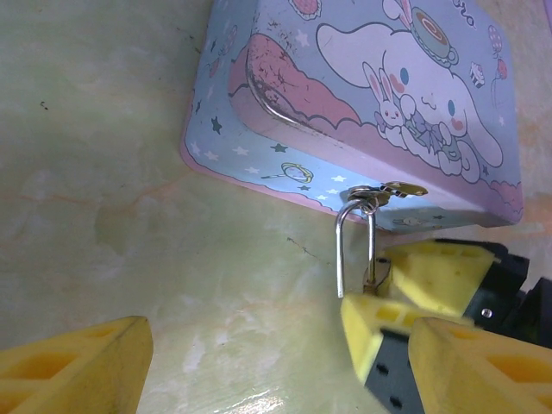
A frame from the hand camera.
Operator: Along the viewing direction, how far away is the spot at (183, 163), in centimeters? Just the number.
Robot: 16.2
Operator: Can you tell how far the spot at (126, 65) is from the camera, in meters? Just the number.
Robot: 0.155
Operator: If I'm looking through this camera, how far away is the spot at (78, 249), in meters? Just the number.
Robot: 0.132
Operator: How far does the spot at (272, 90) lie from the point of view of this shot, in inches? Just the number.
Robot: 4.2
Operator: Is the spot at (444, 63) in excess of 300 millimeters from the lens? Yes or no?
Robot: no
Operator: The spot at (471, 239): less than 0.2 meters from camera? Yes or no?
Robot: no
